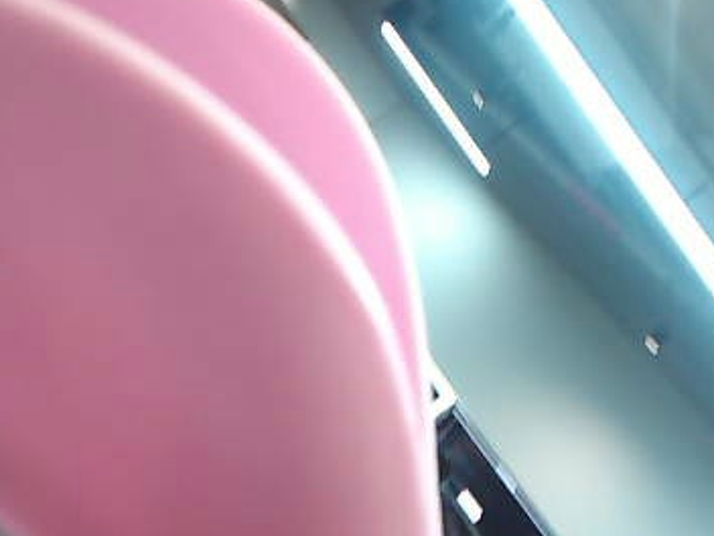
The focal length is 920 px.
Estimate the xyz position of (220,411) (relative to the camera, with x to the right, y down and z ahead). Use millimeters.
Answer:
(-11, 12, 77)

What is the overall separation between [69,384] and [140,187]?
18mm

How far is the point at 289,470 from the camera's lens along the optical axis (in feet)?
0.255

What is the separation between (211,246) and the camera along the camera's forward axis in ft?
0.244

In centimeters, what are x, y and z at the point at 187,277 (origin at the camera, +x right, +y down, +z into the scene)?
(-1.4, 0.1, 7.5)

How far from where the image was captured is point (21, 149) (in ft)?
0.239

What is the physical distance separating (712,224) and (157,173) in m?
3.948

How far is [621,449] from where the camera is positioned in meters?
3.965

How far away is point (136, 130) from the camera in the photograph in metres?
0.073

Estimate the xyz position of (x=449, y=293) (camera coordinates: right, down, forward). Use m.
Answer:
(0.424, 0.115, 4.245)

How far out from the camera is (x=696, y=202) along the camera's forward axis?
3.714 meters

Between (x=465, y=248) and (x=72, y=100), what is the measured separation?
4.325 meters

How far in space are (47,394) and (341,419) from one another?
0.080 ft

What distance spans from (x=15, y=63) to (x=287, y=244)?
0.025 meters

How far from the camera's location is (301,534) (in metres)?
0.078

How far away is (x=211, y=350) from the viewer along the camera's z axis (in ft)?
0.250

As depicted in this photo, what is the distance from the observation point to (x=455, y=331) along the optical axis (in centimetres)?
415.8
